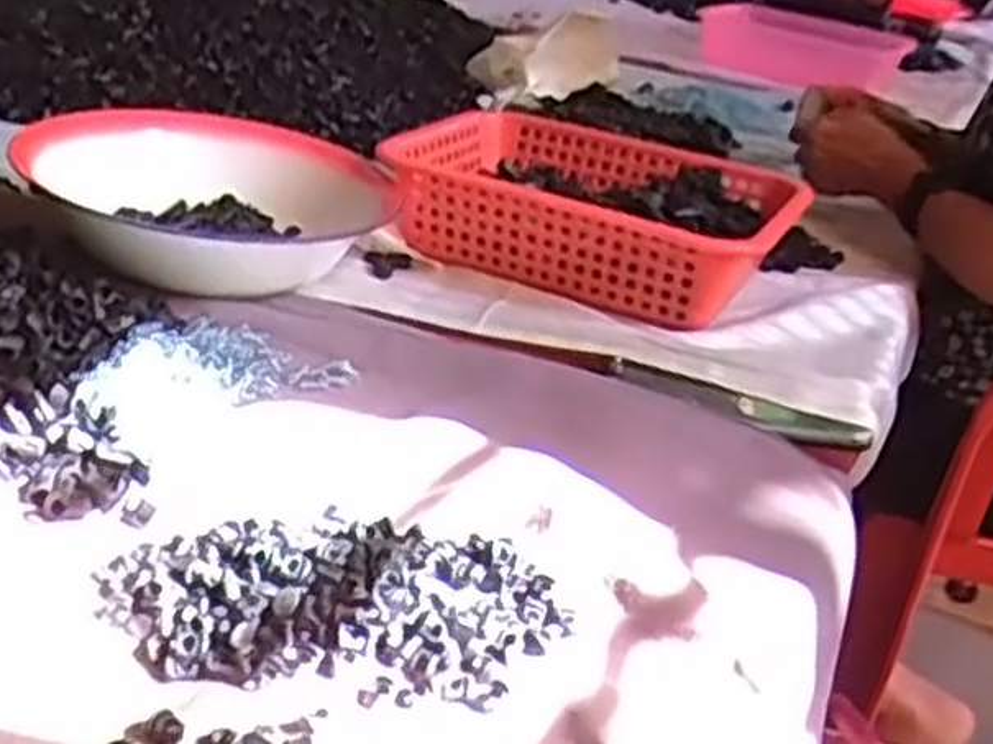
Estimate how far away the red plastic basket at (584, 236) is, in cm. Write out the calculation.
Endpoints: (376, 147), (779, 242)
Real size: about 33.4 cm
Size in the image = sqrt((779 - 376)^2 + (242 - 147)^2) = 414 px
Focal length: about 1200 px
Distance from the camera = focal length * real size / size in the image = 1200 * 33.4 / 414 = 96.8 cm
